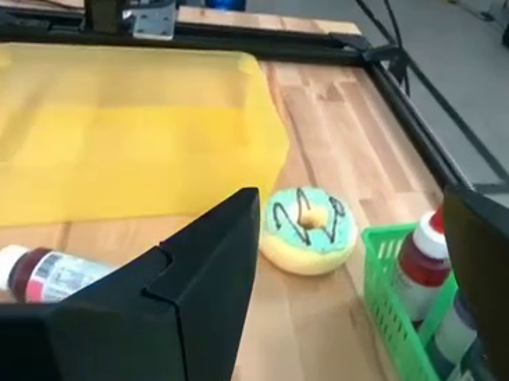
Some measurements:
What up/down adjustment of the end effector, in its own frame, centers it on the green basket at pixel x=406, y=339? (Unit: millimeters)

Down 157 mm

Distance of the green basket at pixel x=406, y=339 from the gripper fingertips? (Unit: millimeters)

199 mm

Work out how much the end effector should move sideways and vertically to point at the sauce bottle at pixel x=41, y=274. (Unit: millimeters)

Left 182 mm, down 123 mm

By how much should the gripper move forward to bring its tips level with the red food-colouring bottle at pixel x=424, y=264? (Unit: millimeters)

139 mm

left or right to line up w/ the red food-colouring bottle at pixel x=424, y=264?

Right

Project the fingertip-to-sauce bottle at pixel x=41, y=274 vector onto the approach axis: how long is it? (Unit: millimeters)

131 mm

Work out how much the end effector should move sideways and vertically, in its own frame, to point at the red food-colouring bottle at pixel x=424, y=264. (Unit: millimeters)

Right 55 mm, down 120 mm

